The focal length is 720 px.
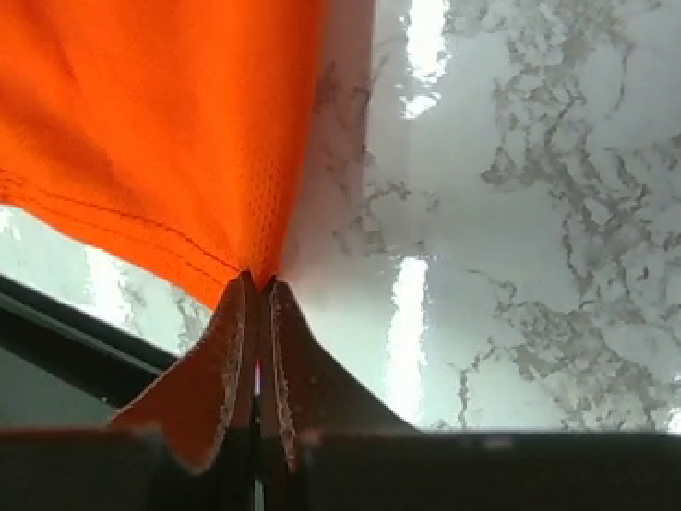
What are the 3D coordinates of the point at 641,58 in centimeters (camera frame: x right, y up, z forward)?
(4.3, 2.9, 10.6)

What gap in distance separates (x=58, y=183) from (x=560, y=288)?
11.6 centimetres

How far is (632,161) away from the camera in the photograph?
0.115 meters

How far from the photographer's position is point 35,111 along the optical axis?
0.527 feet

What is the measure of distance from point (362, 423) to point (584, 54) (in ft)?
0.215

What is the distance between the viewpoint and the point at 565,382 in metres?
0.145

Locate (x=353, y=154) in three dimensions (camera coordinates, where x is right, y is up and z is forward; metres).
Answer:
(0.002, 0.020, 0.139)

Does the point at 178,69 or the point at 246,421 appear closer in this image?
the point at 246,421

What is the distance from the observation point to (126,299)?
205 millimetres

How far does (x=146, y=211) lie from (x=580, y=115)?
0.319 ft

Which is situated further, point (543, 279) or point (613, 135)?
point (543, 279)

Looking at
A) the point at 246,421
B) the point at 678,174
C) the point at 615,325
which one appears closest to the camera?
the point at 246,421

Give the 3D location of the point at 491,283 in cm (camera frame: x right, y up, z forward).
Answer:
(2.8, -0.5, 14.0)

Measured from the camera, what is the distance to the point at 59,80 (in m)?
0.154

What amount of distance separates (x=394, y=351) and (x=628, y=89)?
77mm

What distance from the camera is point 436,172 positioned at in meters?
0.133

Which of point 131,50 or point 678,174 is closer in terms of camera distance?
point 678,174

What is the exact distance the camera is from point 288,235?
0.159 meters

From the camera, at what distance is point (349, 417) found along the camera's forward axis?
8.3cm

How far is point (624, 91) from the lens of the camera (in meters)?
0.109

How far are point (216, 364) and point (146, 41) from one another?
7.2 centimetres

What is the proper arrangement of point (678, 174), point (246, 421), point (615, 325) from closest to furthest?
point (246, 421) → point (678, 174) → point (615, 325)

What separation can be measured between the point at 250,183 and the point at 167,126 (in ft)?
0.081
